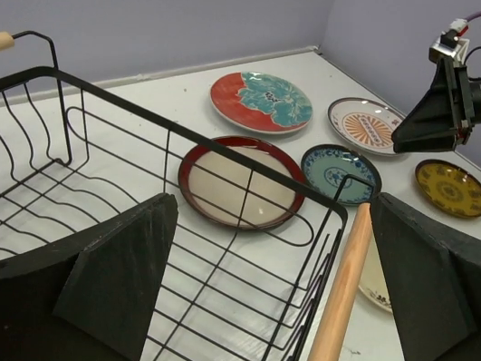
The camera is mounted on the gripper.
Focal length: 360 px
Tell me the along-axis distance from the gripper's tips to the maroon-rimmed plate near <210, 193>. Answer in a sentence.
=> The approach-axis offset between the TCP and the maroon-rimmed plate near <210, 193> is 0.218 metres.
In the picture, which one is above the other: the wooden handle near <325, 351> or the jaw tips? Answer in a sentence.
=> The jaw tips appear above the wooden handle near <325, 351> in the picture.
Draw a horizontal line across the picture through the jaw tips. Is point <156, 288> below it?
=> Yes.
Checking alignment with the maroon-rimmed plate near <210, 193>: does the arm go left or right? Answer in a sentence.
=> To line up with the maroon-rimmed plate near <210, 193>, the gripper must shift left.
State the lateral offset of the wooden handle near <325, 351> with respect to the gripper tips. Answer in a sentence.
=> The side offset from the fingertips to the wooden handle near <325, 351> works out to 0.030 metres right.
